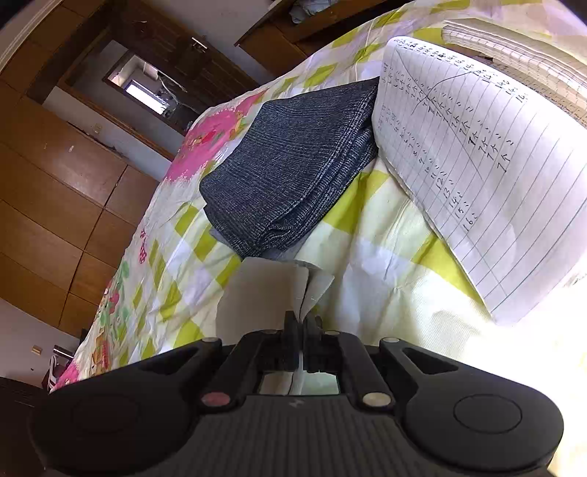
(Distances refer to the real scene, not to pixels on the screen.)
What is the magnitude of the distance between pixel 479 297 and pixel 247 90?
8.855 feet

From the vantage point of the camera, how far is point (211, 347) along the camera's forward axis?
83mm

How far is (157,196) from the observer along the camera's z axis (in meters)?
0.988

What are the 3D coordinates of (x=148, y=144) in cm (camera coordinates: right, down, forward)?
(-156.2, -117.0, 245.1)

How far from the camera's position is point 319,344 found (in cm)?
9.6

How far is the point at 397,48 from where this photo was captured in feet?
0.484

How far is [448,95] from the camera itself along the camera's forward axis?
114 millimetres

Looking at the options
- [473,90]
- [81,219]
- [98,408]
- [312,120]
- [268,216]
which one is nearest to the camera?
[98,408]

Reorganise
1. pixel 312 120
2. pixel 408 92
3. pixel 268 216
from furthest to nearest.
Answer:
pixel 312 120, pixel 268 216, pixel 408 92

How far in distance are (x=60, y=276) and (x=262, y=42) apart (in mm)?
2424

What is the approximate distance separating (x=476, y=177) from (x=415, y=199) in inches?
2.13

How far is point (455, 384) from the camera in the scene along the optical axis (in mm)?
55

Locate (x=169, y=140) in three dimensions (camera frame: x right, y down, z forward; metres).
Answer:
(-1.940, -1.757, 3.654)

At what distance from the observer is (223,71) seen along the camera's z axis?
209.0cm

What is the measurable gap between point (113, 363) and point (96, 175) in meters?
1.971

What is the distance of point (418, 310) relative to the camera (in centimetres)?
12.8

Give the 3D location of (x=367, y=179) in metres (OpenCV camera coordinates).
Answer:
(0.059, -0.061, 0.212)

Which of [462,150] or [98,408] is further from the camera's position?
[462,150]

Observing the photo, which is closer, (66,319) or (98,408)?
(98,408)

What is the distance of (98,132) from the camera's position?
2.011 meters

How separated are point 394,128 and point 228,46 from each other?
2.434 metres

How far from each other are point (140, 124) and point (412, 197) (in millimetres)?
4368

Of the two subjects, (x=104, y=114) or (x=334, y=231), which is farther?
(x=104, y=114)
